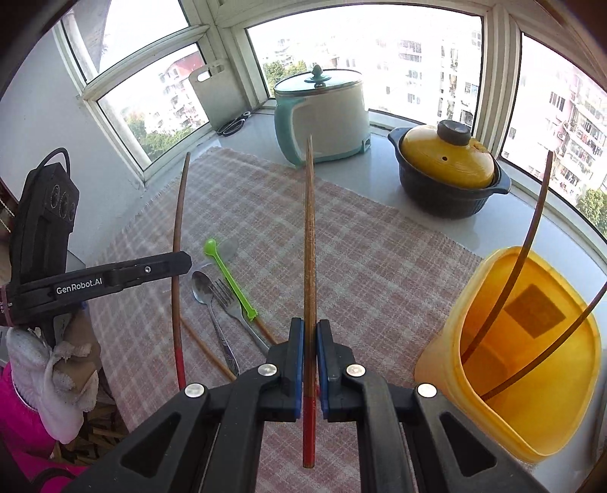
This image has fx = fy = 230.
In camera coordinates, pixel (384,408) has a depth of 0.058 metres.
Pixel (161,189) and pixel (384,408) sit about 0.667 metres from each other.
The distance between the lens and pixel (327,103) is 0.305 metres.
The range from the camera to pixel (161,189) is 0.520 metres.
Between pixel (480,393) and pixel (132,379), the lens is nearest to pixel (480,393).
